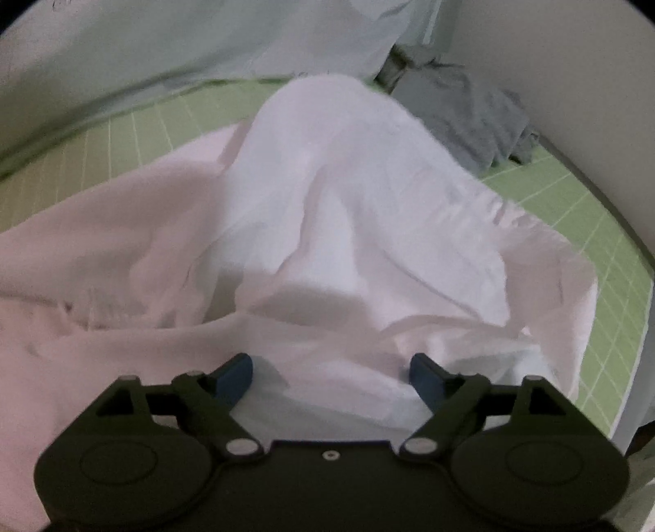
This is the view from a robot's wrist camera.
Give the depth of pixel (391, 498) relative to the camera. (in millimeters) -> Approximately 40 mm.
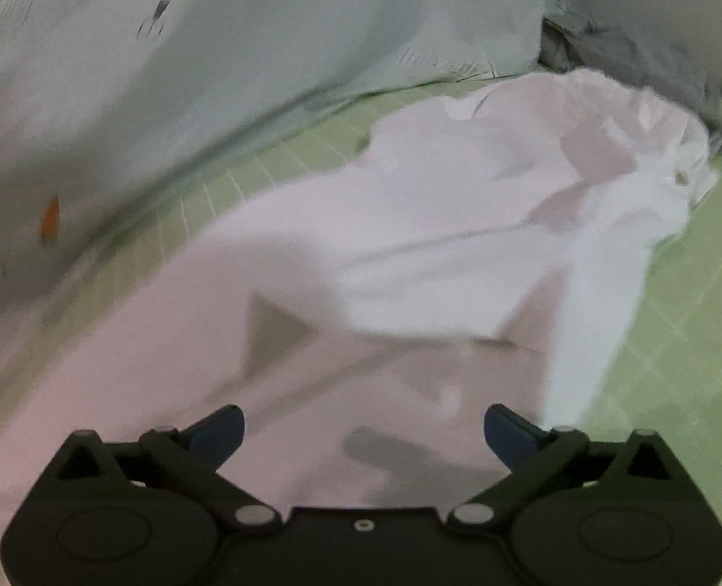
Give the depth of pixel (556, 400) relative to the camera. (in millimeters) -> Approximately 190 mm.
